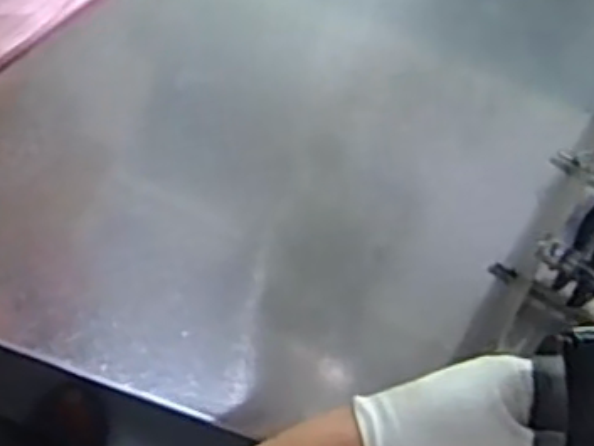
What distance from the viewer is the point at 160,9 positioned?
26.12 inches

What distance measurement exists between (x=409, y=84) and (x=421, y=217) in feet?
0.290

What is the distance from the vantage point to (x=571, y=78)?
68.8cm

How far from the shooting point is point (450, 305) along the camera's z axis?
2.160ft

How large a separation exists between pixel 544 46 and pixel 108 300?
13.06 inches

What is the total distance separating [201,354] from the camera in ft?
2.051

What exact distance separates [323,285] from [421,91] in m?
0.145

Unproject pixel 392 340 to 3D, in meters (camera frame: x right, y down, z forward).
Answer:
(0.059, 0.074, 0.645)

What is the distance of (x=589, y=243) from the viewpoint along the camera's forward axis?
590 millimetres

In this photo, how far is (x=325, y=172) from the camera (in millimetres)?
661

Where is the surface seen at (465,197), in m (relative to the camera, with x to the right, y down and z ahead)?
(0.109, -0.016, 0.677)

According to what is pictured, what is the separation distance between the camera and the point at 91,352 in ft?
2.022

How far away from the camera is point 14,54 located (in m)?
0.645

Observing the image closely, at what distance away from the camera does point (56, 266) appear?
628 mm

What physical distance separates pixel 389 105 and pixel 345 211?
7.7 cm

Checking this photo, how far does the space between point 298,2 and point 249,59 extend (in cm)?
5.7

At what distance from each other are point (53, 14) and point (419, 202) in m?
0.270

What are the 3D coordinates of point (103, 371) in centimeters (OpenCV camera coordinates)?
(-12.0, 9.1, 61.4)
